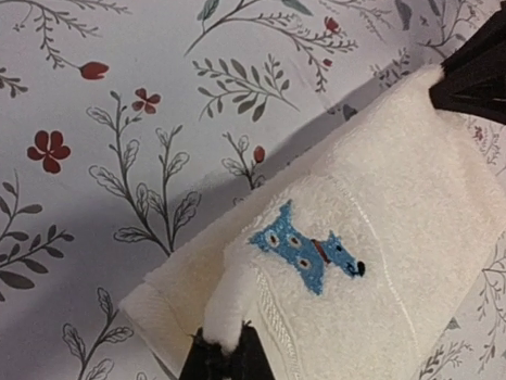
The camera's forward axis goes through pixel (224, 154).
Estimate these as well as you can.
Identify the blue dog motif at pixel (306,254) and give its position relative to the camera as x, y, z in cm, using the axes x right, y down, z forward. (3.4, 4.1, 14.5)
